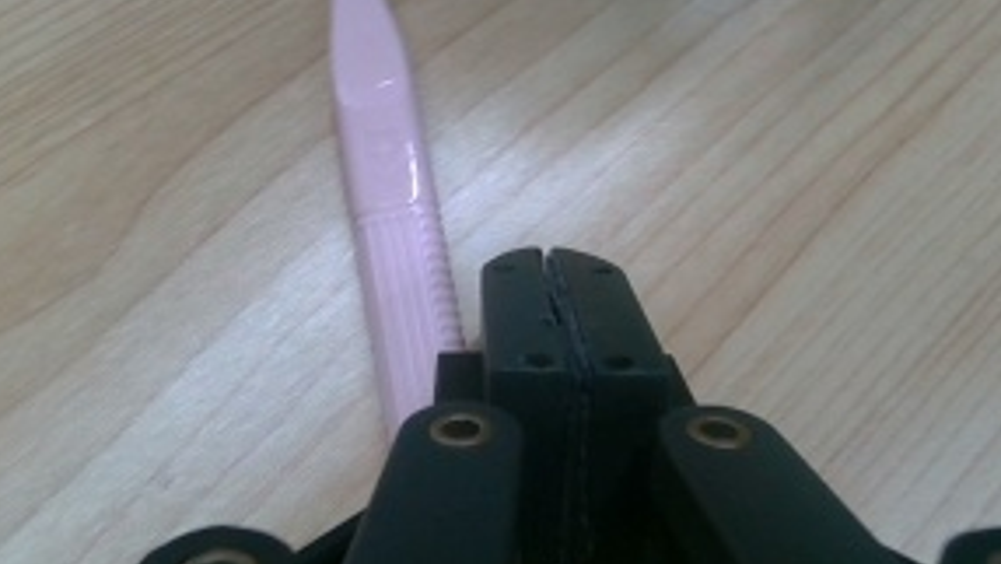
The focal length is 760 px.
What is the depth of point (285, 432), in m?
0.107
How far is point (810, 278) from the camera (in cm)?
12.4
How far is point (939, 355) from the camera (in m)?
0.124
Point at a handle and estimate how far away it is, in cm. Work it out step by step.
Position in the image: (390, 236)
Edge pixels: (344, 175), (427, 161)
Size in the image = √((427 − 344)² + (175 − 161)²) = 84 px
True size ≈ 1.3 cm
Distance = focal length × true size / size in the image = 760 × 1.3 / 84 = 11.8 cm
